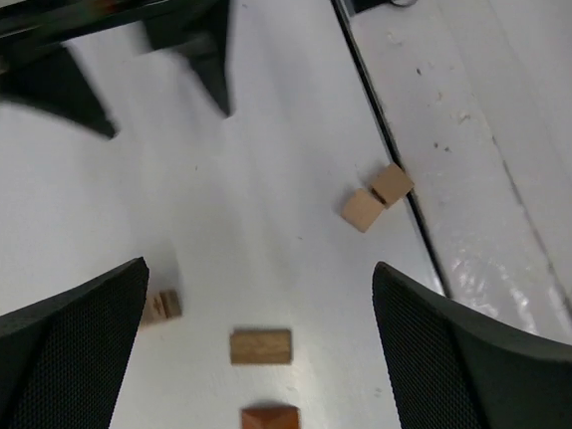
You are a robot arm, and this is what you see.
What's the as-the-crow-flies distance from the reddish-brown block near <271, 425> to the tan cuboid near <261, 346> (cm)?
7.1 cm.
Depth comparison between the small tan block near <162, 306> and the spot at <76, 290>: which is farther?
The small tan block near <162, 306>.
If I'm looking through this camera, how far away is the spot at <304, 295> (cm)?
39.2 cm.
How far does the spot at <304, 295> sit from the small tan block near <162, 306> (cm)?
14.1 cm.
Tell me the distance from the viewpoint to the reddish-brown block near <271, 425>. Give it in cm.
35.7 cm.
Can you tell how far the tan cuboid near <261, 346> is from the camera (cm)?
37.5 cm.
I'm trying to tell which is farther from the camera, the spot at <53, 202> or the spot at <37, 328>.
The spot at <53, 202>.
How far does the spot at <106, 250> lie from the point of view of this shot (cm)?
42.3 cm.
